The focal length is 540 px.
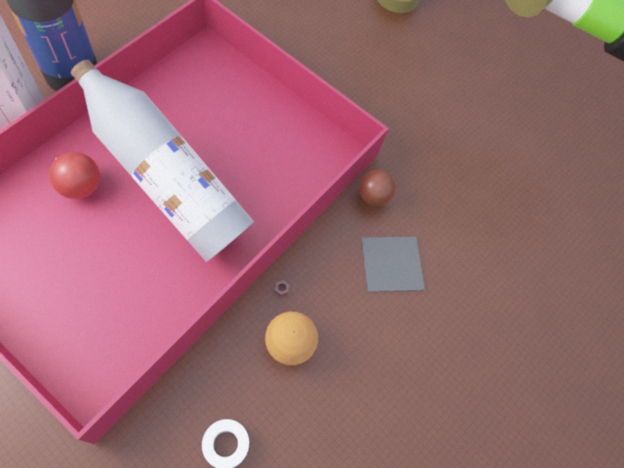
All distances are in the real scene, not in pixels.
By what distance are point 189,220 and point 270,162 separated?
0.681 ft

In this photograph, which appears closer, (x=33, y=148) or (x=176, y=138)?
(x=176, y=138)

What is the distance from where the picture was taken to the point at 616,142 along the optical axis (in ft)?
3.236

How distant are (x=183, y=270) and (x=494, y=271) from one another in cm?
47.5

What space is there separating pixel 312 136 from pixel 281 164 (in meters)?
0.077

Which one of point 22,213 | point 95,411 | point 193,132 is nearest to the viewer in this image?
point 95,411

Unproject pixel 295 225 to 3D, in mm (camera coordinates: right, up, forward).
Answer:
(-24, 13, 774)

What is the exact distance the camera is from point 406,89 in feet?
3.226

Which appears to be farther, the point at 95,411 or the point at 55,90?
the point at 55,90

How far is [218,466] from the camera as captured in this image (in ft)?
2.207

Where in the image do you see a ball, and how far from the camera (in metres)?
[377, 187], 0.828 metres

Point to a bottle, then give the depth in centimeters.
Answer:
(161, 162), 71.5 centimeters

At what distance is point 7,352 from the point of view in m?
0.692

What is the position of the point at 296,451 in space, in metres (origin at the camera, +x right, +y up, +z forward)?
(-0.020, -0.282, 0.708)

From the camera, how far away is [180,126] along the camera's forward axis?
0.892m

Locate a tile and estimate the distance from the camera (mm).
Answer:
[392, 264], 831 mm

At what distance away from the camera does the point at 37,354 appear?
0.719 metres

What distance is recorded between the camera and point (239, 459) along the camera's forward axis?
679mm

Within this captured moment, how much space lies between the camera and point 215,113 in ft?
2.989

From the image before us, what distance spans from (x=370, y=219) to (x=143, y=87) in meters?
0.441
